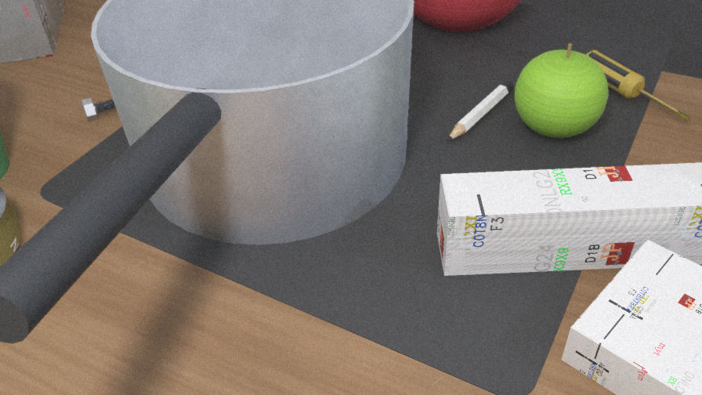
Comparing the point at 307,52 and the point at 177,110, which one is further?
the point at 307,52

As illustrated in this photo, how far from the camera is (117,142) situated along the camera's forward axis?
0.513 m

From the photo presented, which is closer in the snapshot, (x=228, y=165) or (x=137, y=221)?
(x=228, y=165)

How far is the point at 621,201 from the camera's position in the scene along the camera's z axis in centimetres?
36.7

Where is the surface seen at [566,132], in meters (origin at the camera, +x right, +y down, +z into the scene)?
(0.152, -0.046, 0.470)

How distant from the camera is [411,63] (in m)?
0.584

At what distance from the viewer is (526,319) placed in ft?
1.218

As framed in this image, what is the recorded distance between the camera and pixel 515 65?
0.574 m

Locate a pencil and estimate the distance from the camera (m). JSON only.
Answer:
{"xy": [481, 109], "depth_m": 0.509}

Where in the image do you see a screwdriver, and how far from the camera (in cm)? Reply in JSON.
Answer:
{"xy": [626, 80], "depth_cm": 51.7}

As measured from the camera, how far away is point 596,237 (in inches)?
14.87

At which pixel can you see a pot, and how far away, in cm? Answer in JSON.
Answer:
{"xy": [254, 142], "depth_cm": 36.8}

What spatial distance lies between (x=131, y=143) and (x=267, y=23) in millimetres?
167

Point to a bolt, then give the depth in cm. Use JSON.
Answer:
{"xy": [95, 108], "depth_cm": 53.4}

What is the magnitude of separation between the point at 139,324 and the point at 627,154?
0.348 metres

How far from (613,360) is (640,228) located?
0.287 feet

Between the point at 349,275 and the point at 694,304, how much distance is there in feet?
0.611

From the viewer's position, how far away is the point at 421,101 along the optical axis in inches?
21.18

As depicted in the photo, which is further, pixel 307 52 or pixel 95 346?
pixel 307 52

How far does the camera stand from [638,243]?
382 millimetres

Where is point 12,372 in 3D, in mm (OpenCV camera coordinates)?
(-183, 94, 359)
